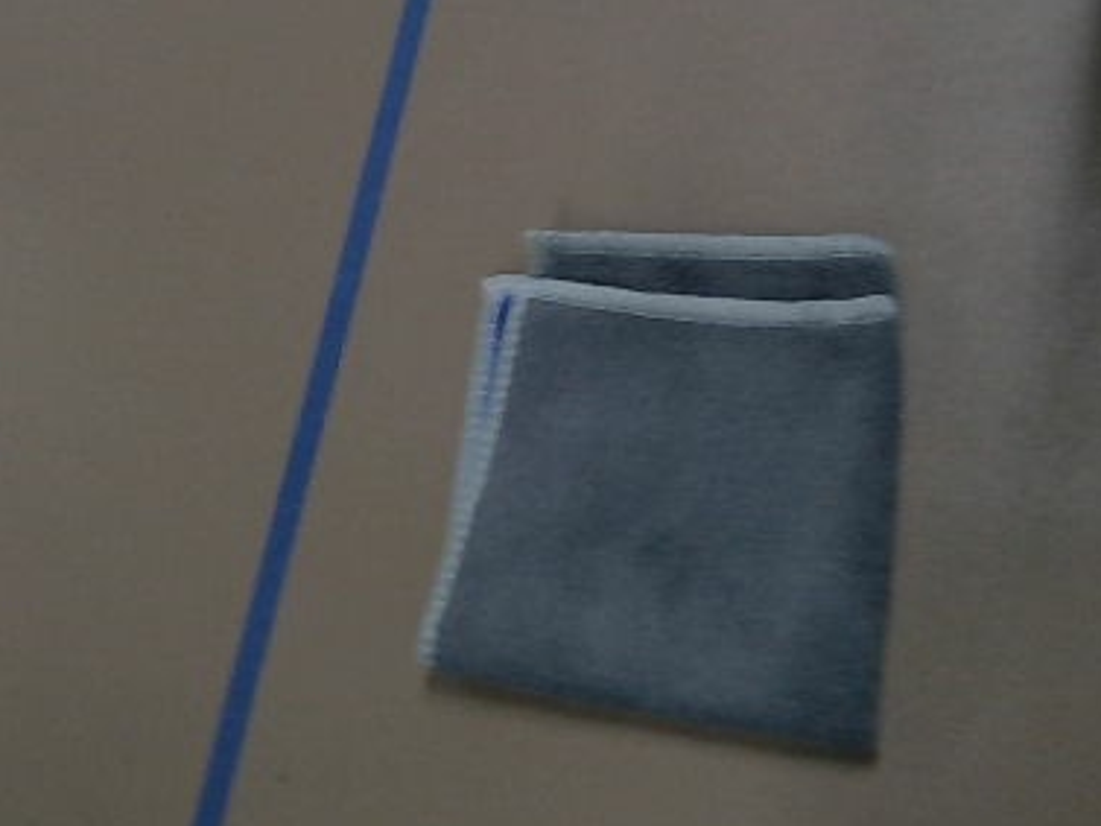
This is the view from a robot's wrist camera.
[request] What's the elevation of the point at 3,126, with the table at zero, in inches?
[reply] About 0.0 inches.
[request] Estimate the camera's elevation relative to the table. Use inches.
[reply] About 14.2 inches.
